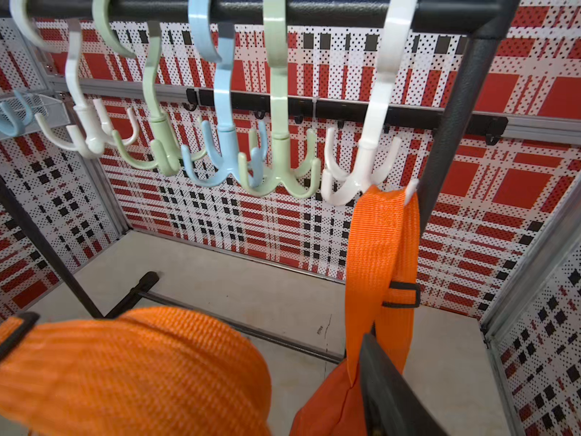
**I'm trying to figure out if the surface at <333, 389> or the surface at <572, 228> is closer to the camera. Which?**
The surface at <333, 389>.

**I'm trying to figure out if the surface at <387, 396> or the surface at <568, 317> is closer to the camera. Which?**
The surface at <387, 396>.

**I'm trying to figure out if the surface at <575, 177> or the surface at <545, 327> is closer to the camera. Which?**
The surface at <575, 177>.

